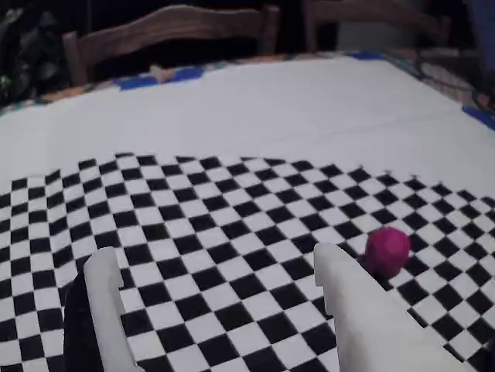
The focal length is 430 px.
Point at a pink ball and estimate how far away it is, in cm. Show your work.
Pixel: (387, 246)
Endpoints: (382, 275), (392, 228)
Size in the image = √((392 - 382)² + (275 - 228)²) = 48 px
Real size ≈ 3.4 cm
Distance = focal length · real size / size in the image = 430 · 3.4 / 48 = 30.5 cm
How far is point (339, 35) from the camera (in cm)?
143.0
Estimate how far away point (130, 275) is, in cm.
27.8
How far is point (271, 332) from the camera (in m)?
0.249
